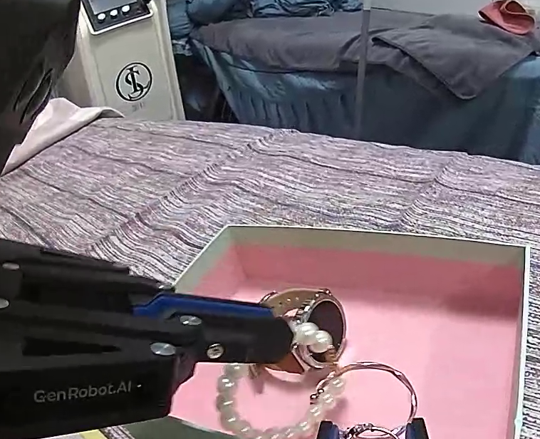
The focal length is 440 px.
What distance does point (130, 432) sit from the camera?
0.712ft

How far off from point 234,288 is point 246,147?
0.822 ft

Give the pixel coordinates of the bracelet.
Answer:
(272, 435)

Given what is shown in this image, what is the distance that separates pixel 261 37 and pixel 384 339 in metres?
1.372

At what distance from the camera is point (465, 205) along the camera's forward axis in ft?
1.103

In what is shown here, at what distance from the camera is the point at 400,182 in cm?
39.5

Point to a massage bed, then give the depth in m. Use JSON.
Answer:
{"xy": [447, 55], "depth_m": 0.756}

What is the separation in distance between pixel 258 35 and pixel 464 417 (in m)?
1.482

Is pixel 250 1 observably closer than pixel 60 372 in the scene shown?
No

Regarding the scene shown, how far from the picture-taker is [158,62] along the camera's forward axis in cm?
147.3

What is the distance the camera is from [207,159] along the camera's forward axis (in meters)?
0.523

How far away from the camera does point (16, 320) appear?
0.085 meters

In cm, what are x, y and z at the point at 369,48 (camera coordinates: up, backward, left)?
(36.8, -86.3, -18.7)

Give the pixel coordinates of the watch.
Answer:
(305, 304)

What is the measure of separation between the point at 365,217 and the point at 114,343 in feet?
0.945

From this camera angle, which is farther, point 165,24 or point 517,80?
point 165,24

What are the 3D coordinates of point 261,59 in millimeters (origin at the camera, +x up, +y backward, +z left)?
(529, -1382, 49)

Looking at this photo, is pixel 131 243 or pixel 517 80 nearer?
pixel 131 243

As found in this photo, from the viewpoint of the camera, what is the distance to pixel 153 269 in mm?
351

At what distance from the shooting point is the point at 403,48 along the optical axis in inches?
31.80
